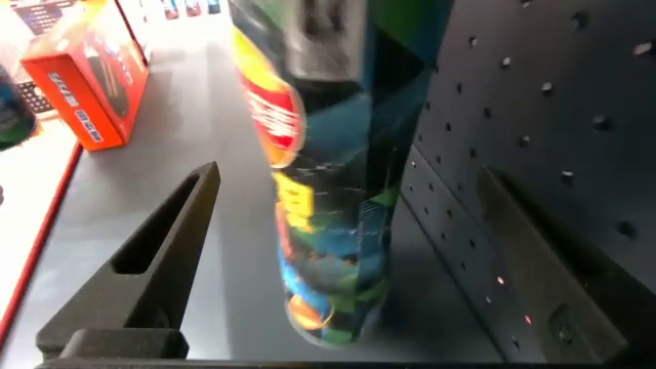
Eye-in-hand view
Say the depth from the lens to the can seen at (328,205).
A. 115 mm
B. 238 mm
A

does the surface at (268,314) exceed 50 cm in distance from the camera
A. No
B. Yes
A

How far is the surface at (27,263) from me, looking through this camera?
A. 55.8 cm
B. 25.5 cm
B

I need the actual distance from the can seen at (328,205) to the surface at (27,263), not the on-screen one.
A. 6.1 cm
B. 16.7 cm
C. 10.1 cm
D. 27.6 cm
D

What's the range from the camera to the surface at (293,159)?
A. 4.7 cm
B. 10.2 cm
B

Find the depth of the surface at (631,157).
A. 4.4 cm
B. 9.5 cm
B

